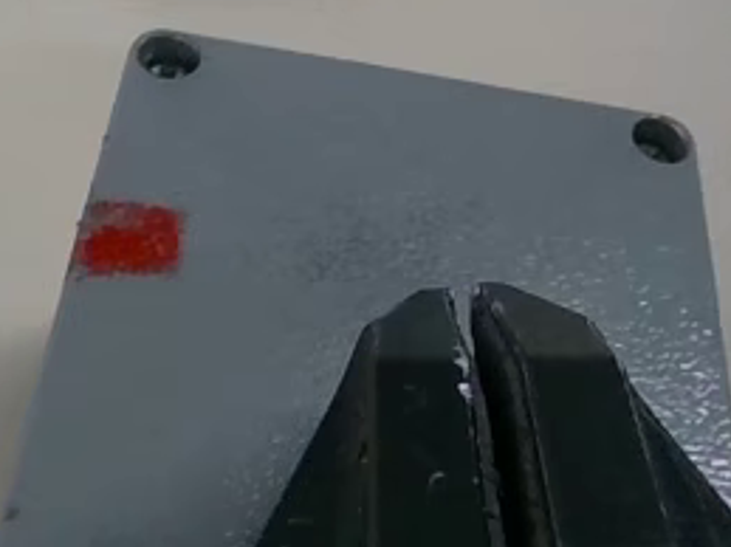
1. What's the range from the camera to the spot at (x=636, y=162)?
about 5.2 in
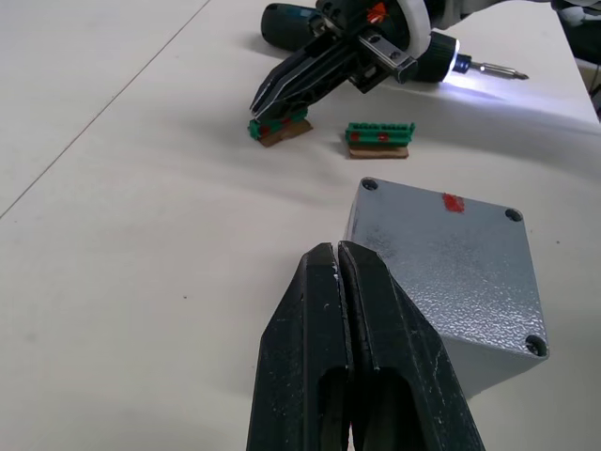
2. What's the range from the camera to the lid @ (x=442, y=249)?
about 5.7 in
